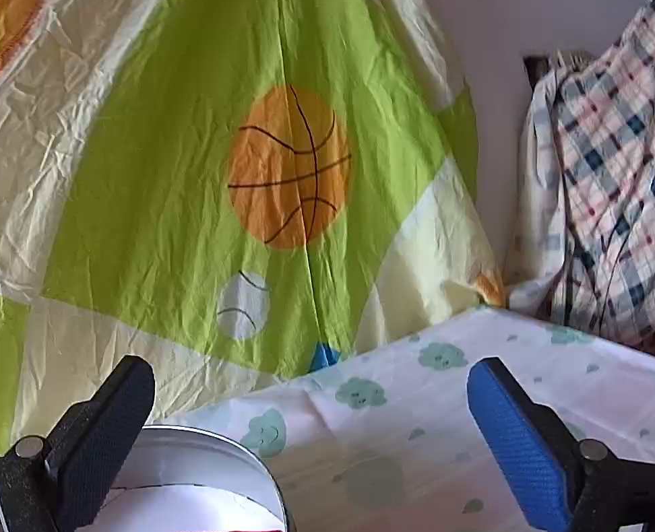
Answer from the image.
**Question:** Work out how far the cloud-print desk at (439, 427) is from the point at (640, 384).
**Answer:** 0.167 m.

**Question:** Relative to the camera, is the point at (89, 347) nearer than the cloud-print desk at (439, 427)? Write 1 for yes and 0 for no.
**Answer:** 0

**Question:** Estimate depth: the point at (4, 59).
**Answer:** 0.283 m.

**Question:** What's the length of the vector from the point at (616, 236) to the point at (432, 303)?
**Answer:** 0.265 m.

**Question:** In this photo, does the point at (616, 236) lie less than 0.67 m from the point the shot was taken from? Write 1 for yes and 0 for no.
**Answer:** 1

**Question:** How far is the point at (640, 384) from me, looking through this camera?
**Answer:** 0.243 m.

